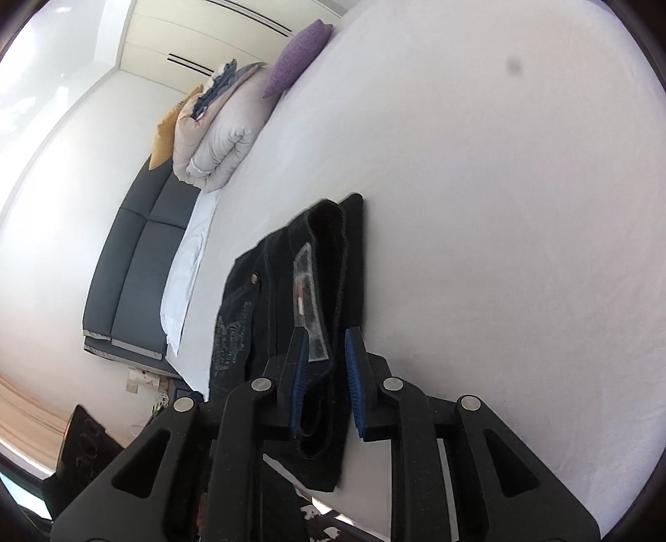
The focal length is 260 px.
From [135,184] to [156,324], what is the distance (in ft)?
3.721

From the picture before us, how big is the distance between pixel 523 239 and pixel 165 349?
1.795m

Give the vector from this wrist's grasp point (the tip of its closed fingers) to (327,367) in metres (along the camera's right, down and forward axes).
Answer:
(-0.002, 0.024, 0.020)

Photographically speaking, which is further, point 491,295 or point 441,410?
point 491,295

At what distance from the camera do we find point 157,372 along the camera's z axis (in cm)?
132.4

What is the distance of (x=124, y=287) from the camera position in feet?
4.350

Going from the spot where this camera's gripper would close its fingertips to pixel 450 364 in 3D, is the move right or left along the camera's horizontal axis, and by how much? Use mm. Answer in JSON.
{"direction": "right", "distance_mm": 60}

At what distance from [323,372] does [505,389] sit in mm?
105

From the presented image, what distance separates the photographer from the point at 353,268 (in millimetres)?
176

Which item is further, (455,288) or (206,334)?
(206,334)

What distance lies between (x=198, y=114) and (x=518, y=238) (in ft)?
4.296

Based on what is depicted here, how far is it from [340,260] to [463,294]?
8.6 cm

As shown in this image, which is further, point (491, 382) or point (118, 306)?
point (118, 306)

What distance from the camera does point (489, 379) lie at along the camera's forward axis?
0.308ft

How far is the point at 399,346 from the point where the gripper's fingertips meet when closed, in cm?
4.4

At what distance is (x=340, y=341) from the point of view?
15.4 cm

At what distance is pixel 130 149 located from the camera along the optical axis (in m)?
1.615

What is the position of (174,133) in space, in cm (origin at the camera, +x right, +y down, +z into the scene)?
(-80.4, -70.1, 101.6)

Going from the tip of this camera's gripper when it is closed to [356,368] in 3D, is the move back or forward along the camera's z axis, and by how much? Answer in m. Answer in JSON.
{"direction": "back", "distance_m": 0.043}

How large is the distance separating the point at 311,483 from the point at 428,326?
135 millimetres

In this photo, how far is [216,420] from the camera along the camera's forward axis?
0.208ft

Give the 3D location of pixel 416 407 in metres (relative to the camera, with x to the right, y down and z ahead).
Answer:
(0.026, 0.042, 0.066)

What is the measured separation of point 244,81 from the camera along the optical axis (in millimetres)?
1015

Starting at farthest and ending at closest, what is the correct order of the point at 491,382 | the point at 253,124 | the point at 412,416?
the point at 253,124
the point at 491,382
the point at 412,416

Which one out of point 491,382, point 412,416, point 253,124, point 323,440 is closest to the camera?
point 412,416

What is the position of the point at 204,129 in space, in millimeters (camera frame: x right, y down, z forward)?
(-589, -655, 976)

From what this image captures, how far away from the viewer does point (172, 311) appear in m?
1.157
